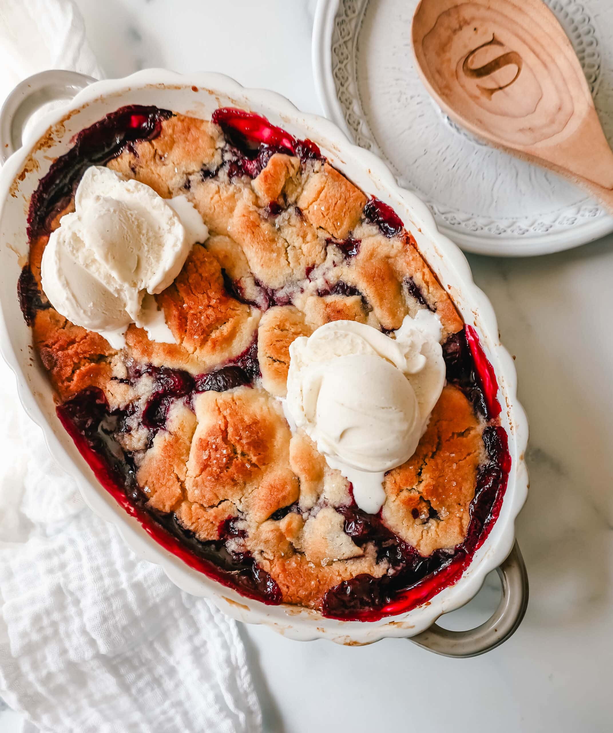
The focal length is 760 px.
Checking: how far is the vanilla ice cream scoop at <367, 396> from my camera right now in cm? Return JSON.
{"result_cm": 30.2}
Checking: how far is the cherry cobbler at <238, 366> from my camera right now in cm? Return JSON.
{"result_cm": 34.4}
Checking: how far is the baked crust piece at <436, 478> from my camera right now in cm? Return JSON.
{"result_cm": 32.1}
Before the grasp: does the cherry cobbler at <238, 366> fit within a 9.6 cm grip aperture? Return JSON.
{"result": false}
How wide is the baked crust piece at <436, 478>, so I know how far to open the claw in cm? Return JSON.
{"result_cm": 3.5}
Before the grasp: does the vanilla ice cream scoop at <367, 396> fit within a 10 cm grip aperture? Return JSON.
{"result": true}
